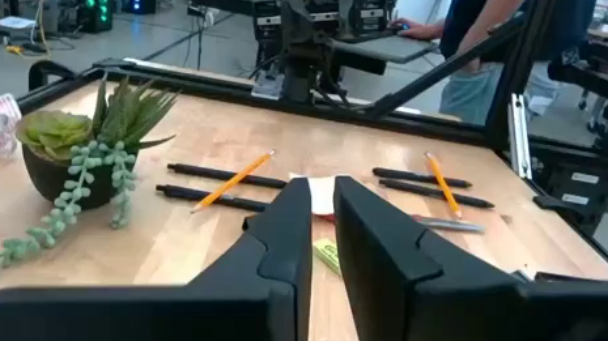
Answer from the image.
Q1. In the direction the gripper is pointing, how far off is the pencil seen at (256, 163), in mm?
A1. Estimated 375 millimetres.

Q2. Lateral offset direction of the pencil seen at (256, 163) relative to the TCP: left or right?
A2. Easy: left.

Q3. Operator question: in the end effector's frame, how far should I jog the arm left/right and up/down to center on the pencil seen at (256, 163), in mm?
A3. The gripper should go 39 millimetres to the left and 177 millimetres down.

